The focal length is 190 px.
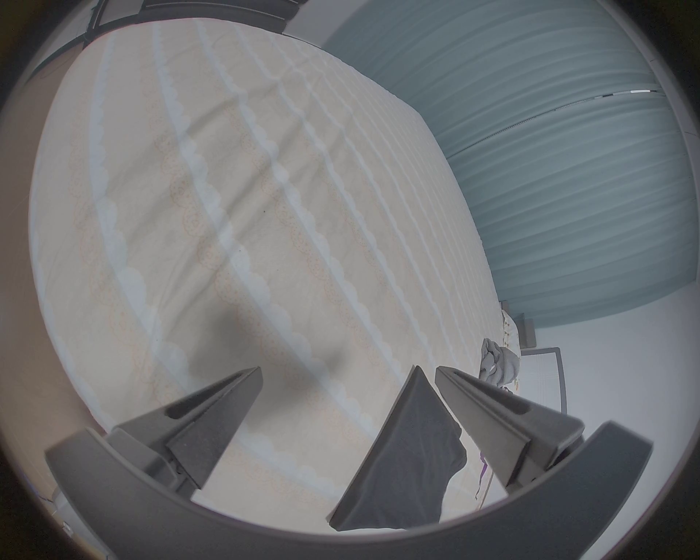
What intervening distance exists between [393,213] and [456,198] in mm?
688

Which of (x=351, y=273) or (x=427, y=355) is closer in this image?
(x=351, y=273)

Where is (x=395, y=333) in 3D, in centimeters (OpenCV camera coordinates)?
(5.9, 6.8, 23.4)

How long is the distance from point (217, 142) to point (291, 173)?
0.08 m

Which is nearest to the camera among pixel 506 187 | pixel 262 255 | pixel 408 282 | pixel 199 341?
pixel 199 341

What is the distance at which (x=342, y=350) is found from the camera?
0.577 ft

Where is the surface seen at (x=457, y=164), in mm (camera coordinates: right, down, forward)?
(797, -852, 1144)

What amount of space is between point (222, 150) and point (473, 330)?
66.9cm

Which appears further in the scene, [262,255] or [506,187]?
[506,187]

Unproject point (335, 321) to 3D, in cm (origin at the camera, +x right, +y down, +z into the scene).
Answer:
(-1.3, 3.9, 17.9)

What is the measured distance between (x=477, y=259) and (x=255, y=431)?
976 millimetres

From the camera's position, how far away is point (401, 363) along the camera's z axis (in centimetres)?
23.3

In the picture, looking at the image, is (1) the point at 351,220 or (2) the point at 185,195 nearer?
(2) the point at 185,195

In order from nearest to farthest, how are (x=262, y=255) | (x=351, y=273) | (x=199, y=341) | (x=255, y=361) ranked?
(x=199, y=341) → (x=255, y=361) → (x=262, y=255) → (x=351, y=273)

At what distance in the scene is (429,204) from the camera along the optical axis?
1.428ft

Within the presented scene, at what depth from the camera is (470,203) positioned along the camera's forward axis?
1234 mm

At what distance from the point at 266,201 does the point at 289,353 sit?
0.13m

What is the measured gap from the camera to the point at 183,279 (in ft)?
0.33

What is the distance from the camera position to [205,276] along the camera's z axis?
0.11m

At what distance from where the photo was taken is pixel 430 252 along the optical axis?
1.203 feet

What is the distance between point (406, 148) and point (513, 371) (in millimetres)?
804

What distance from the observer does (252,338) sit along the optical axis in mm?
124

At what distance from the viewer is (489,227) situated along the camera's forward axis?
48.66 inches
